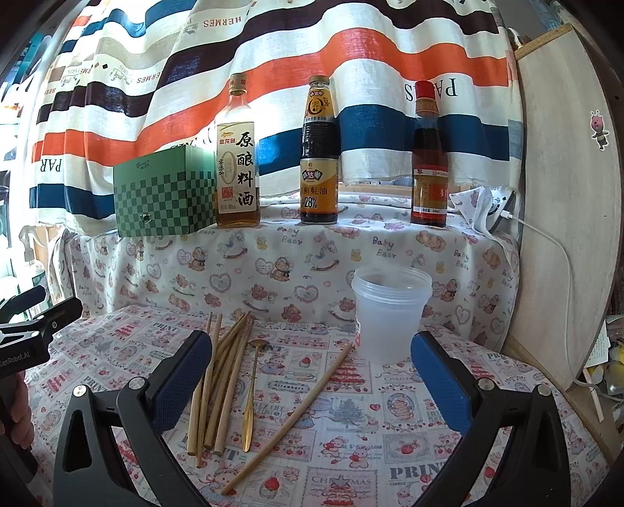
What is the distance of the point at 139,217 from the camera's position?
309 millimetres

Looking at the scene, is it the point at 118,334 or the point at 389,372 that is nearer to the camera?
the point at 389,372

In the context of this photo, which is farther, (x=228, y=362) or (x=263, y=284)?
(x=263, y=284)

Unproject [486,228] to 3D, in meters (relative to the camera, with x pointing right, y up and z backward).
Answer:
(0.287, 0.057, -0.317)

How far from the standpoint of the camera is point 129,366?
21.8 cm

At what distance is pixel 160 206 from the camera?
0.300 m

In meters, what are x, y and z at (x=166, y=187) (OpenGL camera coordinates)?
(-0.213, 0.110, -0.291)

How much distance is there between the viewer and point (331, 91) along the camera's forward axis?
0.301 m

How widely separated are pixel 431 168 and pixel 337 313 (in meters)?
0.267

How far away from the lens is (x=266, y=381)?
23.5cm

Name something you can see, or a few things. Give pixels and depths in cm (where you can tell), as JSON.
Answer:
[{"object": "clear plastic cup", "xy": [390, 316]}, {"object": "thin gold spoon", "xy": [254, 385], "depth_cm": 22.5}]

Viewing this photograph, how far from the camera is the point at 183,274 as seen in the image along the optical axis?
1.126ft

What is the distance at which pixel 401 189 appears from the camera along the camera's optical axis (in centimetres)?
44.2

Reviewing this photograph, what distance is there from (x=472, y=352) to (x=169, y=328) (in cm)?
45.9

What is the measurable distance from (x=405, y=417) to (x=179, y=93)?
1.912 ft

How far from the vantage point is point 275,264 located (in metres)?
0.336

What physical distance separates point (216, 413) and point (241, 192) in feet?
0.939

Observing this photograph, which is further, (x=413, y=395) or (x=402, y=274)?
(x=402, y=274)
